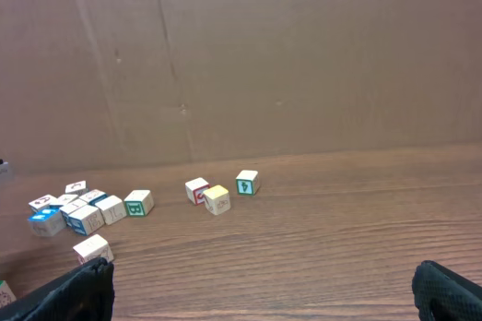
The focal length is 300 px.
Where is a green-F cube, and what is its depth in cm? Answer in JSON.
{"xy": [248, 178], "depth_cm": 48.4}
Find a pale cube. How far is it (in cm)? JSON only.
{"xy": [92, 249], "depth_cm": 35.7}
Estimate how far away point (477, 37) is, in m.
0.55
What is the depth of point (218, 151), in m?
0.64
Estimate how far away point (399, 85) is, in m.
0.59
